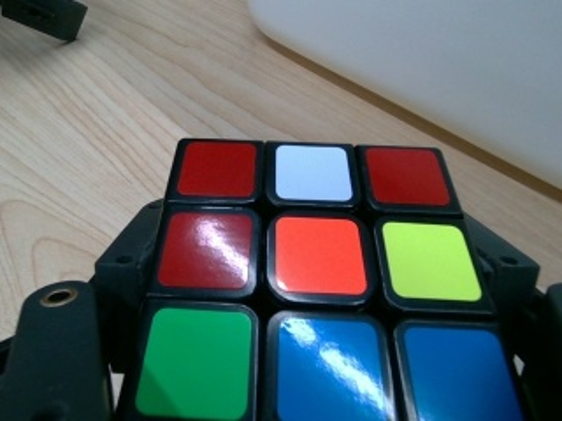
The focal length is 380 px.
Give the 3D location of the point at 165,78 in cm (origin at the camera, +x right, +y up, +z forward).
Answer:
(-6.5, 7.4, 21.1)

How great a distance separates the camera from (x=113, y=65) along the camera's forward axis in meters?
0.218

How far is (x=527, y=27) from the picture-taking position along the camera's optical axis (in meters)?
0.123

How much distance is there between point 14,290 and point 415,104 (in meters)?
0.183

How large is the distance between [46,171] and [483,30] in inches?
7.43

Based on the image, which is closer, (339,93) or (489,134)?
(489,134)

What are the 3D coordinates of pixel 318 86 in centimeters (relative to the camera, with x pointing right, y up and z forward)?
(2.0, 6.6, 20.3)

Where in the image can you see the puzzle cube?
(317, 264)

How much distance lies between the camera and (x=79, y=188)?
6.60 inches

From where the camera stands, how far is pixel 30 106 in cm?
19.9

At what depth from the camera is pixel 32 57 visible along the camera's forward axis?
0.738 ft

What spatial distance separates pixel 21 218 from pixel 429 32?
18.2 cm

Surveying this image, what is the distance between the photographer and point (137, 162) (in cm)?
17.6

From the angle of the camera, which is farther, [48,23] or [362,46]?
[48,23]

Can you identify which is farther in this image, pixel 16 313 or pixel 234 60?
pixel 234 60

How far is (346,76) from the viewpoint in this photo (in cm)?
19.3

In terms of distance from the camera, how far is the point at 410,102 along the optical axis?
6.94 inches
